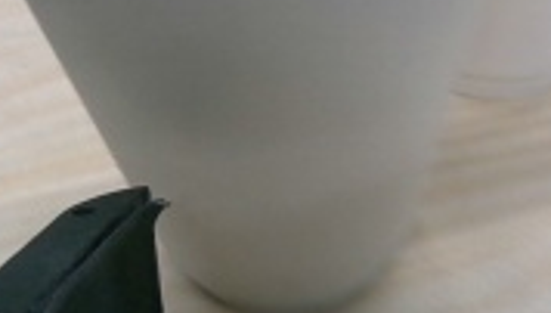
(1) Looking at this photo, what's the depth of the surface at (363, 162)? No need to be exact.
Solution: about 11 centimetres
(2) Give a pixel on a paper cup, and its distance along the optical axis in cm.
Solution: (239, 48), 8 centimetres
